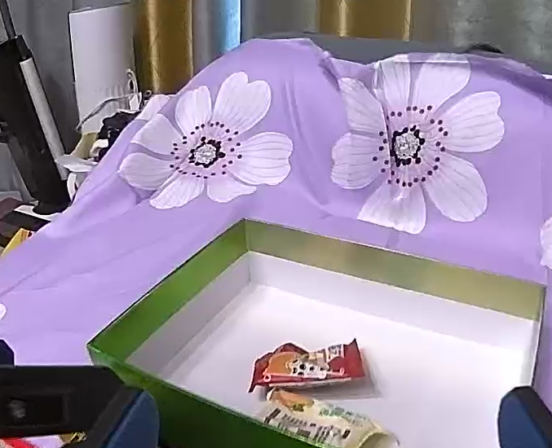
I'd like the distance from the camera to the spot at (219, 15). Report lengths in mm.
1085

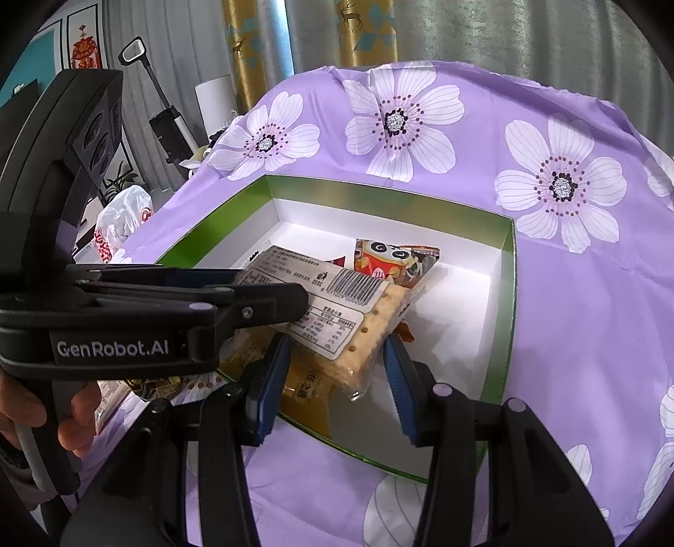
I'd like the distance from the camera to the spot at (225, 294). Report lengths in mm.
87

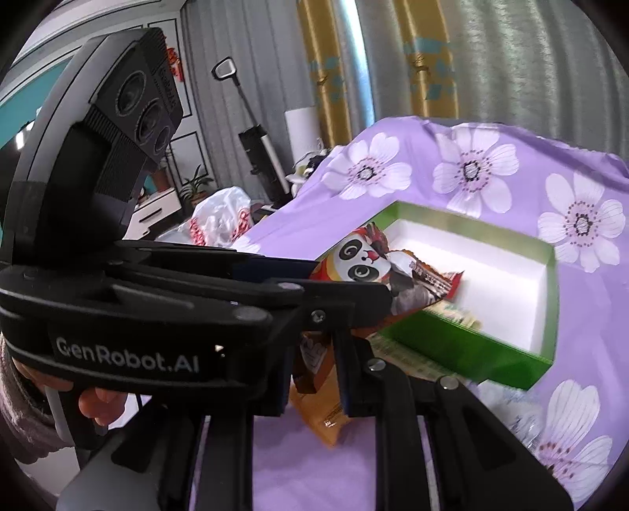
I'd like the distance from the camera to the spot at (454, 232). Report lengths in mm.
319

